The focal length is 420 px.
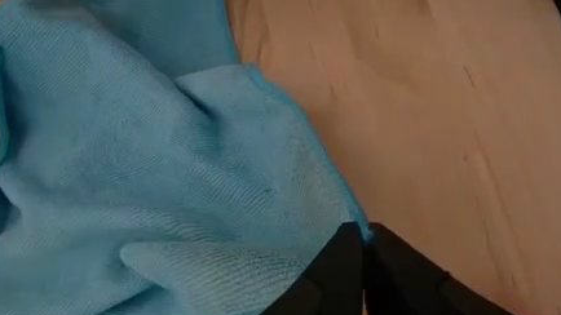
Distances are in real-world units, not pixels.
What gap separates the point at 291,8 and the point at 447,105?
0.373ft

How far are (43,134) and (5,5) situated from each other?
0.077 meters

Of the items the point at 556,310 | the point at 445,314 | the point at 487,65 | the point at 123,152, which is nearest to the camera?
the point at 445,314

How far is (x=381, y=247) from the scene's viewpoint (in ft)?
0.280

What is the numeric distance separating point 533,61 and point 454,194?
81 millimetres

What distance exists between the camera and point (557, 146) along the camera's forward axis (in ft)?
0.648

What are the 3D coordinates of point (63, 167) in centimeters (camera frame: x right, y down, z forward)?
(-12.6, 0.6, 26.2)

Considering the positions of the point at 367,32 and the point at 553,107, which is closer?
the point at 553,107

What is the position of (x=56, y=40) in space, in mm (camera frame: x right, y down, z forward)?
(-131, -69, 266)

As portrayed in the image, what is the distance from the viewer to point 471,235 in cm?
20.9

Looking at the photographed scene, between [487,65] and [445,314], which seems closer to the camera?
[445,314]

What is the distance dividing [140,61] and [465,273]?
0.708ft

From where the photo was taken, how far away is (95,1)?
291 millimetres

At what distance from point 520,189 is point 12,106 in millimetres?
308

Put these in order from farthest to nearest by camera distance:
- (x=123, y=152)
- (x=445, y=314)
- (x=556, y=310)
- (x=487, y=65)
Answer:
(x=123, y=152) > (x=487, y=65) > (x=556, y=310) > (x=445, y=314)

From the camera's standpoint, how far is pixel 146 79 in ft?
0.802

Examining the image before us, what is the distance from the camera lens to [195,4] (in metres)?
0.278

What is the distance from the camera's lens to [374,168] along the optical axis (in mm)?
233

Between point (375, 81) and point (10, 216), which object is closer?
point (375, 81)

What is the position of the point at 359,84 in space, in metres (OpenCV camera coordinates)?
(0.047, -0.042, 0.242)

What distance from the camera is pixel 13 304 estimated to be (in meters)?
0.247

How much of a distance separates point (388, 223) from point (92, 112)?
186 mm

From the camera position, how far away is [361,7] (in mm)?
246
